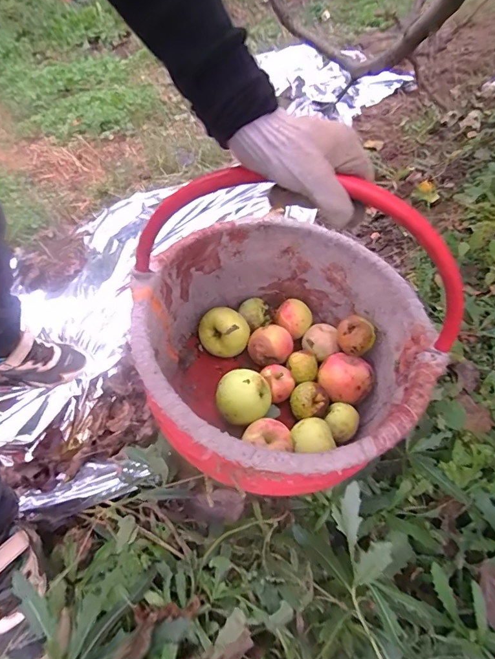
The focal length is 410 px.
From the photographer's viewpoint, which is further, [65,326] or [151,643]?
[65,326]

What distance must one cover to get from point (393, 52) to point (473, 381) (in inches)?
21.88

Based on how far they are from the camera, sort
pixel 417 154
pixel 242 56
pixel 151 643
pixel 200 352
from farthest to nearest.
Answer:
pixel 417 154, pixel 200 352, pixel 151 643, pixel 242 56

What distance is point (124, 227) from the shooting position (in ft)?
3.465

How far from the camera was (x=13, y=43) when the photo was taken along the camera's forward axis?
2200 mm

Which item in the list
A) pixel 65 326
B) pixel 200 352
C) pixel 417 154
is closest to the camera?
pixel 200 352

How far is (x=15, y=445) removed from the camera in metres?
0.710

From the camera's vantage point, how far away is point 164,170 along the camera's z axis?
1249mm

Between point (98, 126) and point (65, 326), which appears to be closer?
point (65, 326)

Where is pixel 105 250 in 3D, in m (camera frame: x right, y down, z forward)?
(-0.350, -0.197, 1.026)

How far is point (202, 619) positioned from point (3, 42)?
2766 mm

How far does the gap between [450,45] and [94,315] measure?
2.385 metres

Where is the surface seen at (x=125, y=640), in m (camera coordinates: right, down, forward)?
(-0.117, 0.302, 0.418)

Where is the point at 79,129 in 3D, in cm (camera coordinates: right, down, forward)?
(-62.5, -74.7, 152.7)

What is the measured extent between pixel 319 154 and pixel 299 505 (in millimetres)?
414

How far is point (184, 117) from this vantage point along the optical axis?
1645mm

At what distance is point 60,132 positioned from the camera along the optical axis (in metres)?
1.527

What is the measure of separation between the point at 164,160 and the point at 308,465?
3.785 feet

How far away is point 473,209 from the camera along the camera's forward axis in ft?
3.255

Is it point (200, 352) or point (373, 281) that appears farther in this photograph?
point (200, 352)

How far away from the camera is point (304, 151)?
0.327 m

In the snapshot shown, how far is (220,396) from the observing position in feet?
1.879
